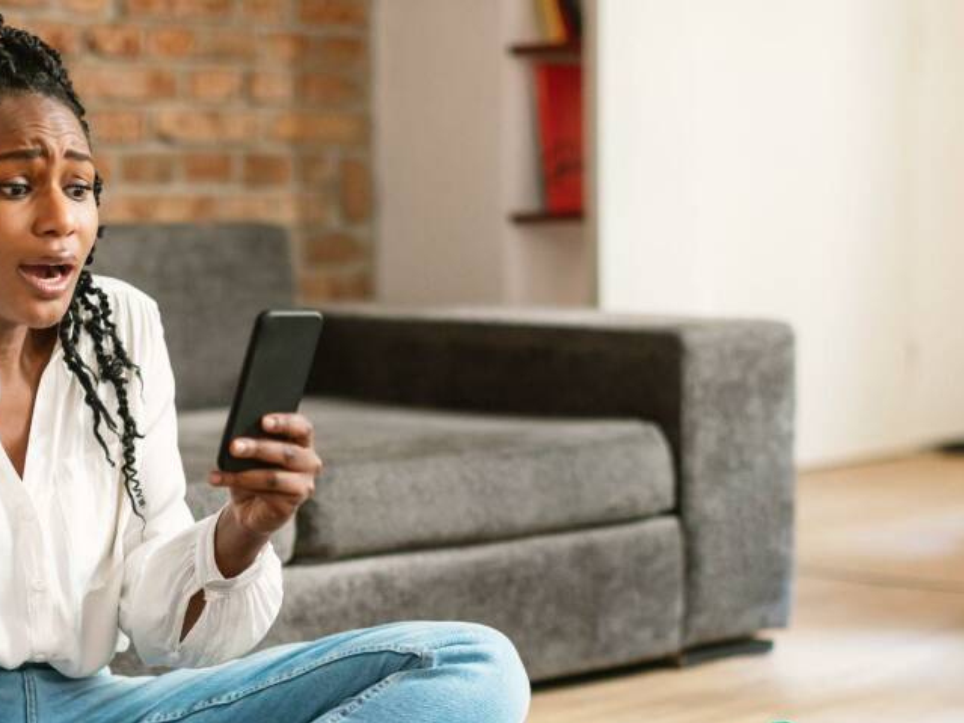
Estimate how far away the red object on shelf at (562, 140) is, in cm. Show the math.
Opposite edges: (556, 62), (563, 217)
True size ≈ 34.7 cm
Size in the image = √((563 − 556)² + (217 − 62)²) = 155 px
Focal length ≈ 2130 px
Distance from the camera = focal length × true size / size in the image = 2130 × 34.7 / 155 = 476.8 cm
